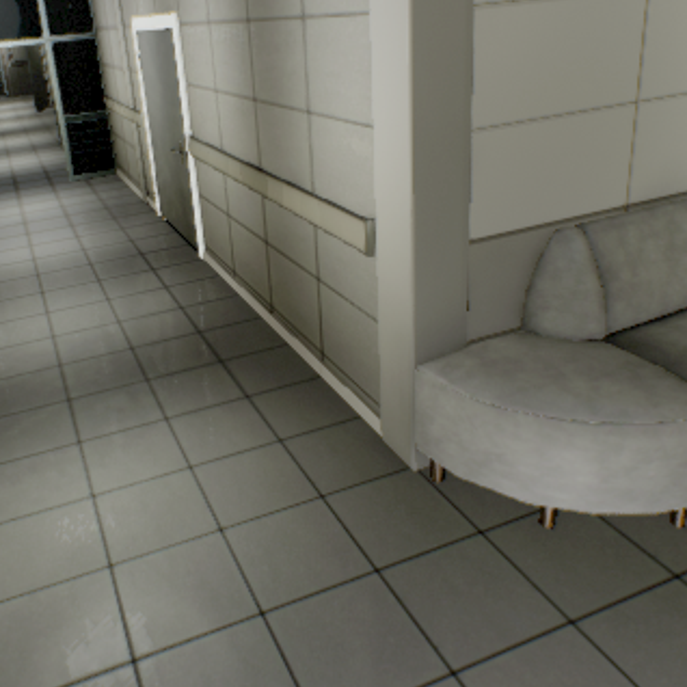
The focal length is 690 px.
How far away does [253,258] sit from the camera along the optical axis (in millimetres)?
5050

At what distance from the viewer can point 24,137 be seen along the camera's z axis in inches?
539

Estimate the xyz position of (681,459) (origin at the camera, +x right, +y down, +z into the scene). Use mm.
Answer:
(1258, 413, 2964)

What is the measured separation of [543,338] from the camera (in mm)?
3395

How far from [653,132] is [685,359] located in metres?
1.09

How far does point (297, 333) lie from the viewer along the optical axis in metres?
4.62

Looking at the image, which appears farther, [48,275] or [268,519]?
[48,275]

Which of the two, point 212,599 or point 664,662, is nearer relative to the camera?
point 664,662

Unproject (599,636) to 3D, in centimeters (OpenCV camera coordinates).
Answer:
(86, 100, 274)

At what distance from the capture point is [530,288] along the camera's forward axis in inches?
134

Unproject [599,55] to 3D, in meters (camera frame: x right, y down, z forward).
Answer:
(1.11, -1.29, 3.12)

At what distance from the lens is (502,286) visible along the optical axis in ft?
11.1

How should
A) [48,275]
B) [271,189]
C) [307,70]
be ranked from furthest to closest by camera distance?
[48,275] > [271,189] > [307,70]

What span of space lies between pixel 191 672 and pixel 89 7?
903 centimetres

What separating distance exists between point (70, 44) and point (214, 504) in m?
8.07

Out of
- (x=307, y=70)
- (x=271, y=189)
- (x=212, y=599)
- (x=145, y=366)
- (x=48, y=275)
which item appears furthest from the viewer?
(x=48, y=275)

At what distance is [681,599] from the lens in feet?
9.50

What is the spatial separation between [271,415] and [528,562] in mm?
1547

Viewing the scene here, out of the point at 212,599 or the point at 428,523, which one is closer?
the point at 212,599

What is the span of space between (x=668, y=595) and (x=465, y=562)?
2.34 feet

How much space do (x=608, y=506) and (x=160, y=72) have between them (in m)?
5.27

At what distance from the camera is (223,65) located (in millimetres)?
4631

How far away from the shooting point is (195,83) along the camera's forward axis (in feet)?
17.5
